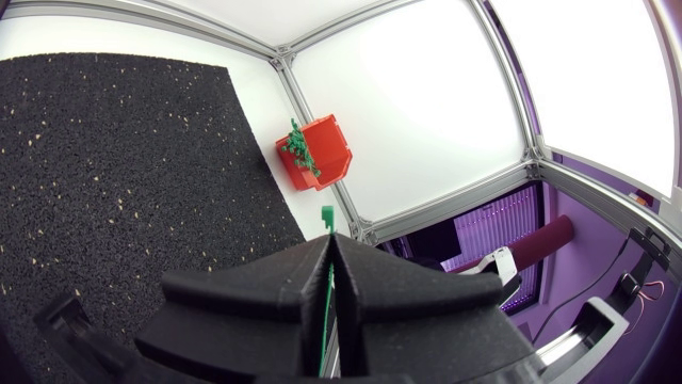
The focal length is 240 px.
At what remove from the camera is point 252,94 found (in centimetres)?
54.6

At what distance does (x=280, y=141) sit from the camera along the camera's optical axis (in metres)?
0.559

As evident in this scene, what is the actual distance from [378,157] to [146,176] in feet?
2.371

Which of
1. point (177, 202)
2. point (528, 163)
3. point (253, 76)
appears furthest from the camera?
point (528, 163)

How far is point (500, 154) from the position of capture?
735 millimetres

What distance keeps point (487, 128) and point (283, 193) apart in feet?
2.371

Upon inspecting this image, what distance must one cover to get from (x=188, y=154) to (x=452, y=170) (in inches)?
31.65

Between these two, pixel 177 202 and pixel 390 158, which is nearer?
pixel 177 202

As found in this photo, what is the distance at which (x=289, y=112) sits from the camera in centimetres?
73.9

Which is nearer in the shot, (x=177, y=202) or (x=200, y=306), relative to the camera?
(x=200, y=306)

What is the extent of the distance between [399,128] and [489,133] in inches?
13.57

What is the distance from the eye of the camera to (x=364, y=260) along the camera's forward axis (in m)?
0.065

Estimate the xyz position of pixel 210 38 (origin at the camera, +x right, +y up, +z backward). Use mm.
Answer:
(-265, 297, -424)

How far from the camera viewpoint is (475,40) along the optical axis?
646mm

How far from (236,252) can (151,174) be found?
155mm

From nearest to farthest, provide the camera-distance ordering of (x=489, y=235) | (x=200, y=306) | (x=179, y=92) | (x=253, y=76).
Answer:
(x=200, y=306) < (x=179, y=92) < (x=253, y=76) < (x=489, y=235)

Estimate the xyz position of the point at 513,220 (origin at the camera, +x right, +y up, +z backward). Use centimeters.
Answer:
(227.1, -57.6, -235.3)

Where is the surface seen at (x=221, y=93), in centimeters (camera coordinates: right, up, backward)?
(-20.6, 15.1, -40.3)

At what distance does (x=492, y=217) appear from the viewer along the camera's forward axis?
2.400 meters

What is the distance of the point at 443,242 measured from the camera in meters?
1.885

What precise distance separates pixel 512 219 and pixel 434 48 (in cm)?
270.7

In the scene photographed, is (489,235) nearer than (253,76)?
No

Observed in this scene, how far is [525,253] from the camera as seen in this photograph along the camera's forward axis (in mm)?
1822
